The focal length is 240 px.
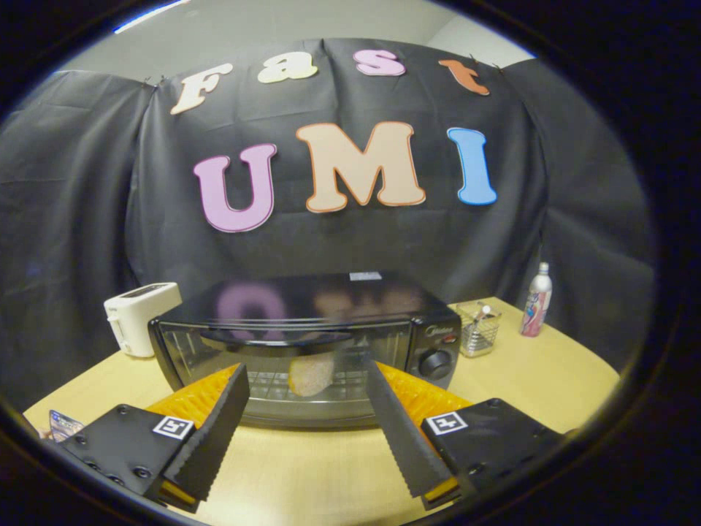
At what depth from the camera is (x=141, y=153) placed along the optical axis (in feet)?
1.94

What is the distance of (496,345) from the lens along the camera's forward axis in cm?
43.5

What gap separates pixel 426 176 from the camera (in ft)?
2.14

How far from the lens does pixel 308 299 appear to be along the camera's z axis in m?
0.27

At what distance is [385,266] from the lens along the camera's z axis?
0.71 metres

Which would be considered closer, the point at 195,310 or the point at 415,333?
the point at 415,333

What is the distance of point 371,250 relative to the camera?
0.70 m

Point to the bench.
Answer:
(539,372)

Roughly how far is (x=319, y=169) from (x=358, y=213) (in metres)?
0.18

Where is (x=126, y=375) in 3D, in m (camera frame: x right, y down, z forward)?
(-0.465, 0.280, 0.278)

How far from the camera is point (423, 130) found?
62.0 centimetres

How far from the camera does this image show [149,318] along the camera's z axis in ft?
1.24

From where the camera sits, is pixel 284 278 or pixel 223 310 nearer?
pixel 223 310

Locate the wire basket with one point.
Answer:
(479, 329)

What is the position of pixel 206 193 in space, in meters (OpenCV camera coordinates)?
(-0.463, -0.271, 0.654)

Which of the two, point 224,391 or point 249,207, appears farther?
point 249,207

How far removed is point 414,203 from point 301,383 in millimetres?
617

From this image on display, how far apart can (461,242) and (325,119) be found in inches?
23.84

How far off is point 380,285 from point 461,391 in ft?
0.85

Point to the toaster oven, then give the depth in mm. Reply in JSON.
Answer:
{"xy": [305, 344], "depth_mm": 179}
